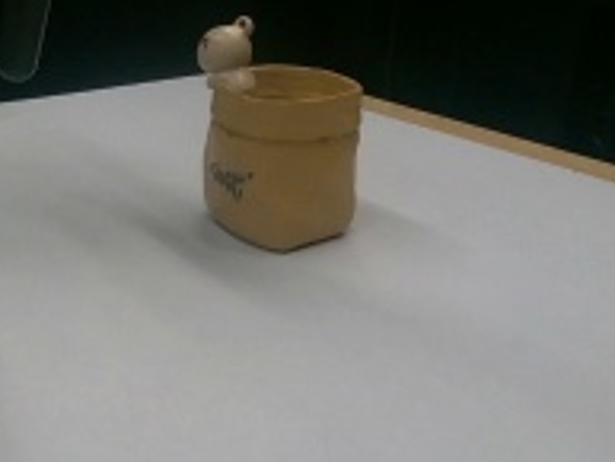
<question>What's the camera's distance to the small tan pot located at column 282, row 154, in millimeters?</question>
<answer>326 mm</answer>
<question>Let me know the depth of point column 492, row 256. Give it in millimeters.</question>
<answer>355 mm</answer>
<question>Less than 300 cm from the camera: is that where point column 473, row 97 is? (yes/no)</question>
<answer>yes</answer>
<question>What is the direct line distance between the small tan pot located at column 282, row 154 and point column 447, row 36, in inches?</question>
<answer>48.5 in</answer>
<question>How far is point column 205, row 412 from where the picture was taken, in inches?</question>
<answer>9.1 in</answer>
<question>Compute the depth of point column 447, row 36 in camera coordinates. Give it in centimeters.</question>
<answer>146.6 cm</answer>
